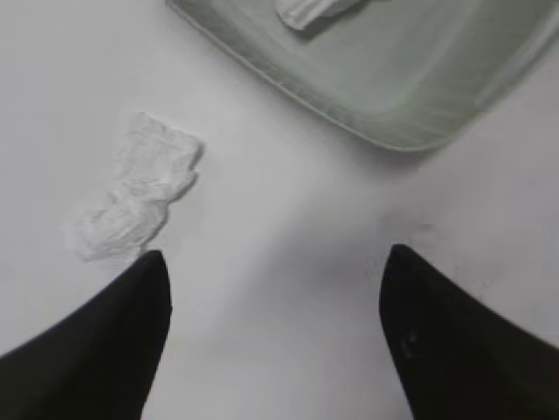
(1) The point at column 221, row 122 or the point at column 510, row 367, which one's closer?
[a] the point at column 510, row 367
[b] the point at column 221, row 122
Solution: [a]
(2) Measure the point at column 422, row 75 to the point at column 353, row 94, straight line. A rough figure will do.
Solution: 2 inches.
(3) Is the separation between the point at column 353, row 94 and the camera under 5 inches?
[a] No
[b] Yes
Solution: [a]
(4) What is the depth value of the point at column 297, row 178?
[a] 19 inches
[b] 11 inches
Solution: [b]
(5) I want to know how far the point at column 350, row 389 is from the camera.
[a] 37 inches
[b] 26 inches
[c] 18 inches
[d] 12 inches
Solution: [d]
